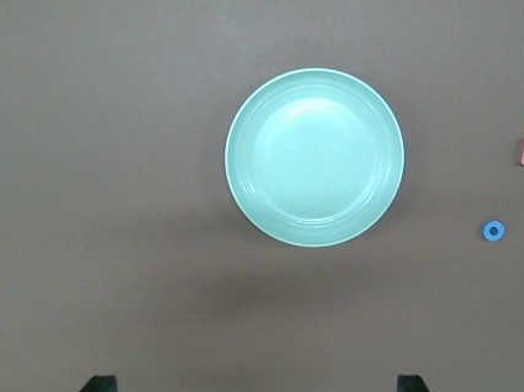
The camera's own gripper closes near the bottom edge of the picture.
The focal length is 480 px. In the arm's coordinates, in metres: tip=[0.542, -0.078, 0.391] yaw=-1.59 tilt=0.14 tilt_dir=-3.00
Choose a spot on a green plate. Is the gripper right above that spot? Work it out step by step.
Green plate: pixel (315, 143)
Where the gripper would land: (271, 184)
Offset right in the image: about 0.051 m
Offset up in the image: about 0.046 m
Image right, in the arm's axes = (cos(yaw), sin(yaw)) = (cos(-1.59), sin(-1.59)) = (-0.019, -1.000)
Image up, in the arm's axes = (-sin(yaw), cos(yaw)) = (1.000, -0.019)
Move = offset right * image right + offset up * image up = 0.051 * (-0.019, -1.000) + 0.046 * (1.000, -0.019) = (0.045, -0.052) m
Target = tip + move = (0.542, -0.078) + (0.045, -0.052) = (0.587, -0.130) m
Length of the move = sqrt(0.045^2 + (-0.052)^2) = 0.069 m
Lined up (within 0.02 m)? 0.069 >= 0.02, so no
